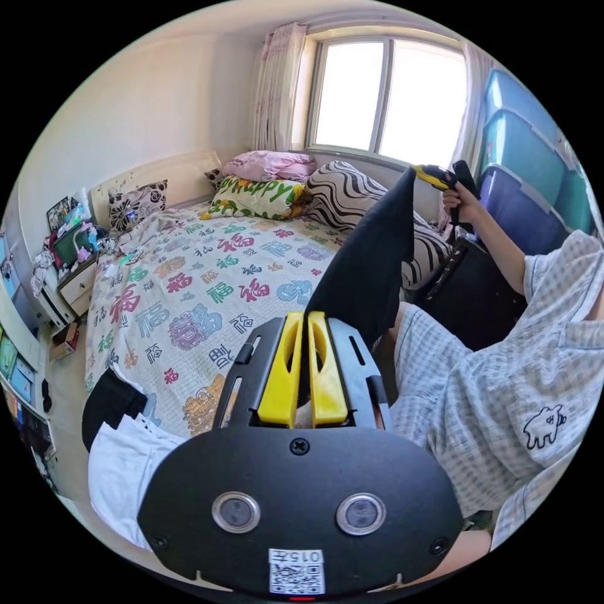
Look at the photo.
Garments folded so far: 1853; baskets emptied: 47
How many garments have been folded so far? 1853 garments
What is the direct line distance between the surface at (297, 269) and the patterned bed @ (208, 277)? 45.4cm
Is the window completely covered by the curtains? No
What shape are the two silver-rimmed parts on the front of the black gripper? Round
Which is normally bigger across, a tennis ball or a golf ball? A tennis ball
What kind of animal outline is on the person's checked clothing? An elephant
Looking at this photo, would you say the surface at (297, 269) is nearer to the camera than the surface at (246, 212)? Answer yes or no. yes
